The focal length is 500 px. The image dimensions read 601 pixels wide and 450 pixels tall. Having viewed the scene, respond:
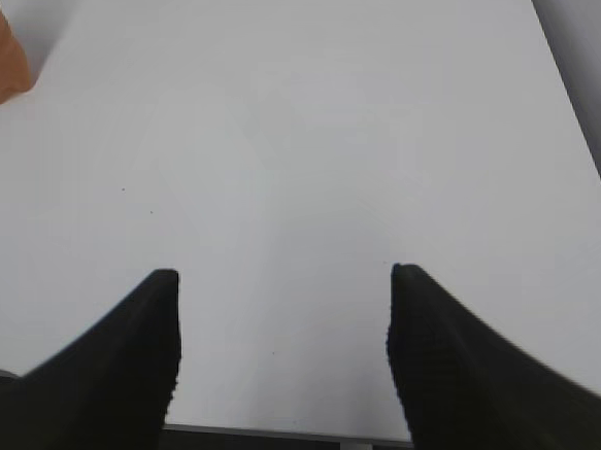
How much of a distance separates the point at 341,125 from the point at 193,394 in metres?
0.259

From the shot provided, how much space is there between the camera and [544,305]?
36.3cm

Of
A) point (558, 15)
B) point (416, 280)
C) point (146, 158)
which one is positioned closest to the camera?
point (416, 280)

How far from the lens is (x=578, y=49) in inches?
20.98

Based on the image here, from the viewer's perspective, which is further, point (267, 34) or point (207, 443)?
point (267, 34)

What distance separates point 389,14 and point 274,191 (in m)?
0.280

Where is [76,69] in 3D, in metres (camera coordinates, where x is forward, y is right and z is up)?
(0.471, -0.211, 0.147)

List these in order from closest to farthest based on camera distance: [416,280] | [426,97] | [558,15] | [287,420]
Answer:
[416,280], [287,420], [426,97], [558,15]

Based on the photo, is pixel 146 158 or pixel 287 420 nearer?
pixel 287 420

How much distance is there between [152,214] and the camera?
38.4cm

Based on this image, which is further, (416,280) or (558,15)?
(558,15)

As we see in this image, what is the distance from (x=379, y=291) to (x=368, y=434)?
9.4 centimetres

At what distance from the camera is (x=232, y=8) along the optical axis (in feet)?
1.779

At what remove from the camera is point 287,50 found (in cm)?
50.7

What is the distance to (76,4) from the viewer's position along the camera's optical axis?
20.81 inches

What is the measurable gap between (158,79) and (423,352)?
0.435 m

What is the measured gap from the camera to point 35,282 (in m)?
0.347

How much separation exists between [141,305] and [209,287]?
0.259 m

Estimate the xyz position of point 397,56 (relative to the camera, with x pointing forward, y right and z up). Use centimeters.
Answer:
(51.2, 9.9, 17.3)

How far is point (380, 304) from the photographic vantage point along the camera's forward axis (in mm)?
355

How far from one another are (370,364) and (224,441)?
103 mm

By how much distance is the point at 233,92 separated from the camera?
18.40 inches

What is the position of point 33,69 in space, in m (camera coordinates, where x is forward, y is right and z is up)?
(0.467, -0.250, 0.146)
